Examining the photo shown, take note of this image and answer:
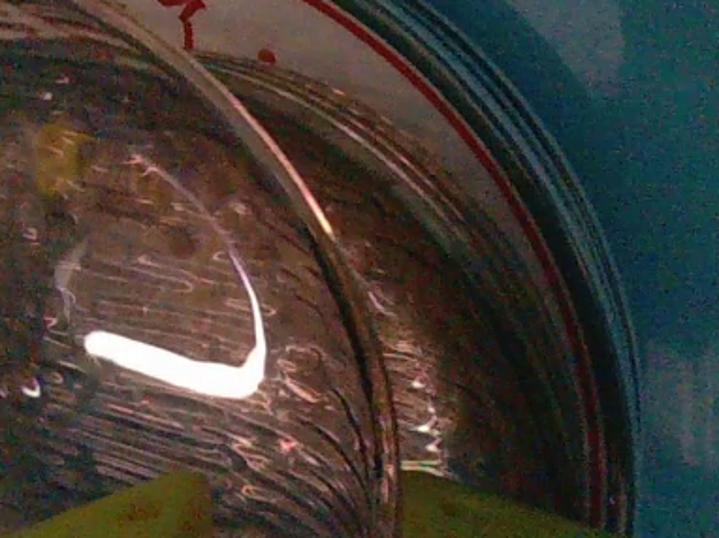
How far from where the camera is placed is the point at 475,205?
3.83 inches

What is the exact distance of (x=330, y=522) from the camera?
105 millimetres

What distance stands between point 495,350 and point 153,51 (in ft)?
0.199

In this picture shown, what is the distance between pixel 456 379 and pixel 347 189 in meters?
0.028

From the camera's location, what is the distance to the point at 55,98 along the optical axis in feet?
0.343

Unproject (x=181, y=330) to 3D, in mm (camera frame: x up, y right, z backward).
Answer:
(-9, -27, -109)

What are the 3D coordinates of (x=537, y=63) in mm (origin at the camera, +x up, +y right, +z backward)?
(34, 29, -123)

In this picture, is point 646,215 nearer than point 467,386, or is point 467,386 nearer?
point 467,386

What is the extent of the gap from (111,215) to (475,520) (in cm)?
6.7

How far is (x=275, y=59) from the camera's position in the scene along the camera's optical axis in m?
0.106

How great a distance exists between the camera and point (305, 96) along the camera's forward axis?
3.82 inches

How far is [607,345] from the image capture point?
0.100 meters

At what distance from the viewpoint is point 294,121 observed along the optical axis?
9.6 cm

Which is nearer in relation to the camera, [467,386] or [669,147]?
[467,386]

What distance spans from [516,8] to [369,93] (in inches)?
1.42

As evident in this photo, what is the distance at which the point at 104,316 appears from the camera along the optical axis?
0.373 feet

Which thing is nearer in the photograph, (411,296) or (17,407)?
(411,296)

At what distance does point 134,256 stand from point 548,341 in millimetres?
60

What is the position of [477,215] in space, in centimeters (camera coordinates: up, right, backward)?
(0.7, 1.5, -9.7)

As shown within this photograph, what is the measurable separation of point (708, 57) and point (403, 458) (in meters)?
0.076

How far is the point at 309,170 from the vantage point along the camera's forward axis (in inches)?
3.82
